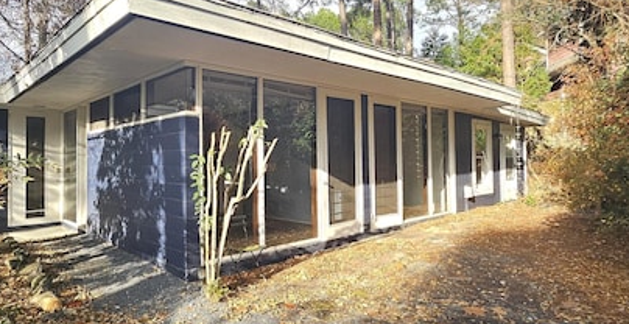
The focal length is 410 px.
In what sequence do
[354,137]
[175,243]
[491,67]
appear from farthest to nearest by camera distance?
[491,67]
[354,137]
[175,243]

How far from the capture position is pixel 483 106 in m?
8.81

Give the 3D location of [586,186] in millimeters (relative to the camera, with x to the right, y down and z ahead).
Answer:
(3658, 302, 6398)

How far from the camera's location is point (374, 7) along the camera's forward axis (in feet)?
46.2

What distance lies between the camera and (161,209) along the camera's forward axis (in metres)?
4.41

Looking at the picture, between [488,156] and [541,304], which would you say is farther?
[488,156]

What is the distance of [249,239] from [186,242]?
3.27ft

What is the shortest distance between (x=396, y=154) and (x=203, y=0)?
4955 mm

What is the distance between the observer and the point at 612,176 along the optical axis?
17.6 feet

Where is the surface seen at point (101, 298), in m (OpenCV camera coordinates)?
(-2.02, 1.29, 3.76)

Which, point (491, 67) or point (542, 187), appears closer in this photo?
point (542, 187)

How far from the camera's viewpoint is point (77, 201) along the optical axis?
6.85m

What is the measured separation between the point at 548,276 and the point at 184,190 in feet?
12.5

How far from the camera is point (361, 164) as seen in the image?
6362 millimetres

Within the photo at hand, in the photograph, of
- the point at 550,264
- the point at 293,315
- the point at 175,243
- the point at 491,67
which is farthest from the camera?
the point at 491,67

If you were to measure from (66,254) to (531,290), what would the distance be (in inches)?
214

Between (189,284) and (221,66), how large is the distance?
2273 millimetres

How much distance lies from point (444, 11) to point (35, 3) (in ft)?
73.4

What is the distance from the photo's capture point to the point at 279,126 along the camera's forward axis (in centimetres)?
535

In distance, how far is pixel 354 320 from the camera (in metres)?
3.37

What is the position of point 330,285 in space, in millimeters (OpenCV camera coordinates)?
(121, 1179, 4148)

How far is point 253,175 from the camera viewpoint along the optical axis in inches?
201

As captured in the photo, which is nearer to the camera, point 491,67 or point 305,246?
point 305,246
